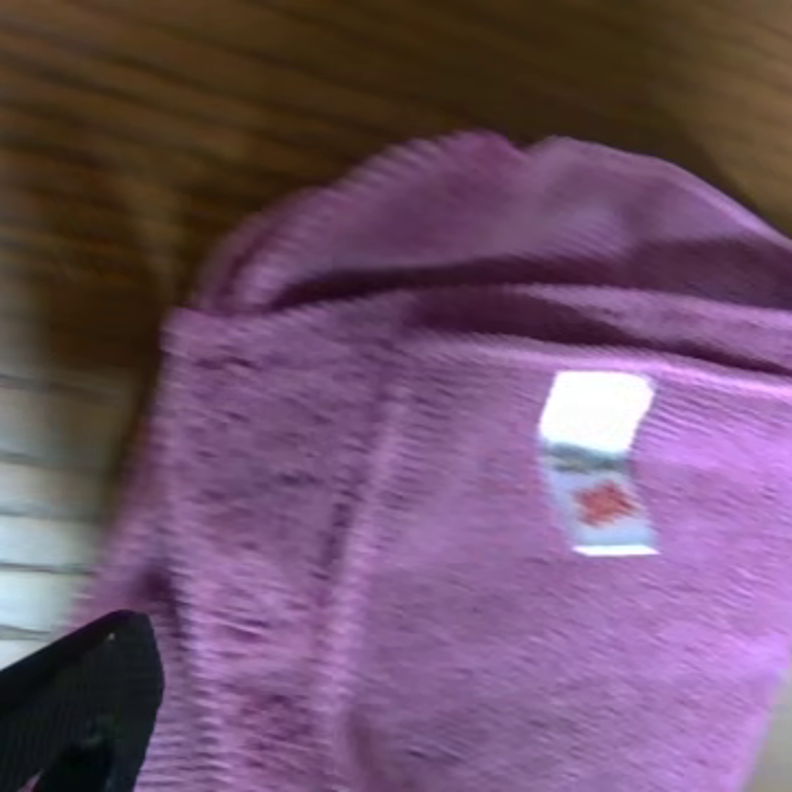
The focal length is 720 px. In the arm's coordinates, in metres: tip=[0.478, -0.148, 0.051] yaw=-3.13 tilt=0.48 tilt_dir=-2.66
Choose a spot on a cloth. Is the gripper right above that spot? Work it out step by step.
Cloth: at (408, 650)
Going straight down, the gripper lands at: (381, 535)
Offset right in the image ≈ 0.006 m
Offset up in the image ≈ -0.027 m
Image right, in the arm's axes = (cos(yaw), sin(yaw)) = (cos(-3.13), sin(-3.13)) = (-1.000, -0.012)
Image up, in the arm's axes = (-sin(yaw), cos(yaw)) = (0.012, -1.000)
Move = offset right × image right + offset up × image up = 0.006 × (-1.000, -0.012) + (-0.027) × (0.012, -1.000) = (-0.006, 0.027) m
New position = tip + move = (0.478, -0.148) + (-0.006, 0.027) = (0.472, -0.121) m
Length of the move = √((-0.006)² + 0.027²) = 0.028 m
Lined up (within 0.02 m)? 0.028 ≥ 0.02, so no
